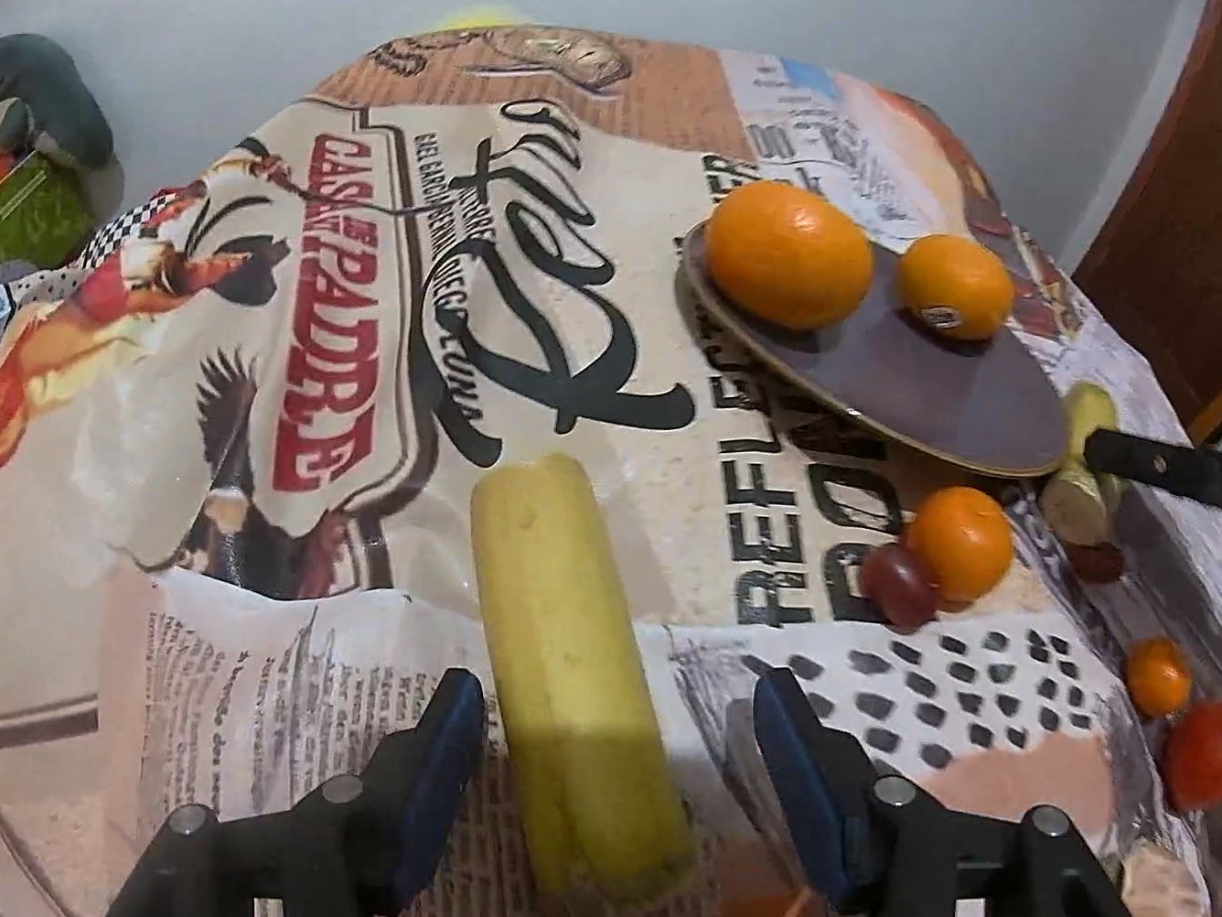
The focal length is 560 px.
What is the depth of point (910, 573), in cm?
14.9
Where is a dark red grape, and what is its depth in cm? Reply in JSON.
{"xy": [895, 583], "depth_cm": 14.9}
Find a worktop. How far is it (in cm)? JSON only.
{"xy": [255, 642], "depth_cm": 12.1}
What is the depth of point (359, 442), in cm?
16.1
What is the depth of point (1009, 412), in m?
0.21
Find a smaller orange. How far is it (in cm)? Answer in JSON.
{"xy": [959, 542], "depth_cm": 14.7}
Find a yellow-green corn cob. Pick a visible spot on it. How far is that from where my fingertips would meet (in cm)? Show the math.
Where the fingertips would meet: pixel (619, 682), depth ~ 13.1 cm
Yellow-green corn cob: pixel (571, 670), depth ~ 11.2 cm
Forward = object depth - fingertip depth = 11.2 - 13.1 = -1.9 cm
Right of the fingertips ~ -1.0 cm
Down from the fingertips ~ -0.7 cm
Distance = sqrt(forward**2 + right**2 + down**2) = sqrt((-1.9)**2 + (-1.0)**2 + (-0.7)**2) = 2.3 cm
